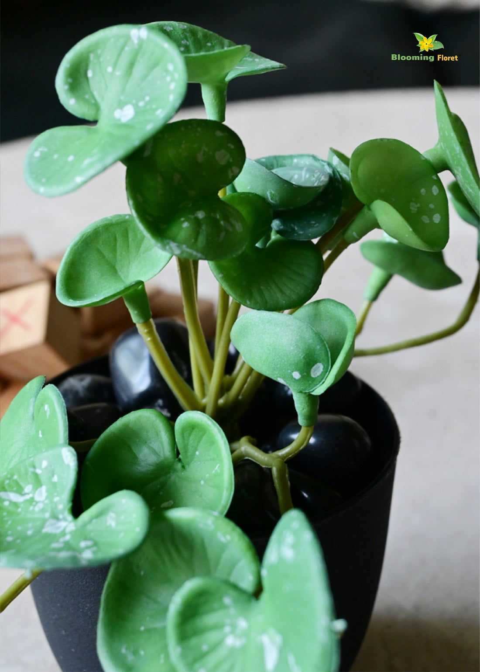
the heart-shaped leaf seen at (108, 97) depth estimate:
26 centimeters.
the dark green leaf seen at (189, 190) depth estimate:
27 centimeters.
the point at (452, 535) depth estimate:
44 centimeters.
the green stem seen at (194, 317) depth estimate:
32 centimeters.
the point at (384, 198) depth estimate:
29 centimeters.
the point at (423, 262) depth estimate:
35 centimeters.
